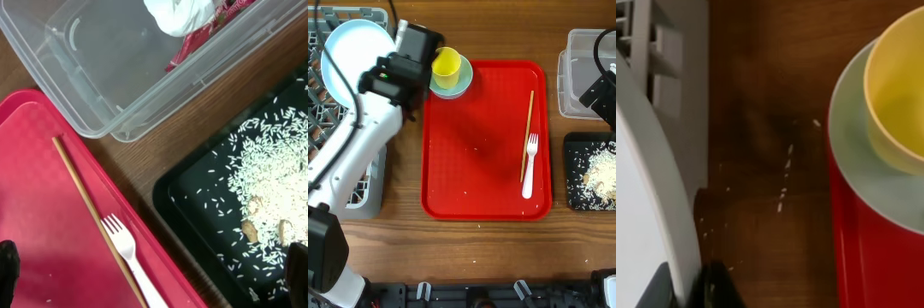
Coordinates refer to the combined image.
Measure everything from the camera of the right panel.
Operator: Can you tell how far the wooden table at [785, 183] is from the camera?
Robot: 27.9 centimeters
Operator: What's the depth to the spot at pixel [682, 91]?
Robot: 25.0 centimeters
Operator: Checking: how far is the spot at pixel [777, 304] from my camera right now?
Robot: 26.4 centimeters
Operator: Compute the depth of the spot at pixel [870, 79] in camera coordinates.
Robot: 20.4 centimeters
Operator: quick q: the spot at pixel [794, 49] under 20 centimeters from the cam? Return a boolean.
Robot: False
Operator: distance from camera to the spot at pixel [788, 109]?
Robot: 28.9 centimeters
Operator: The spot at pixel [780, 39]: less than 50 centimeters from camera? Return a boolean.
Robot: True
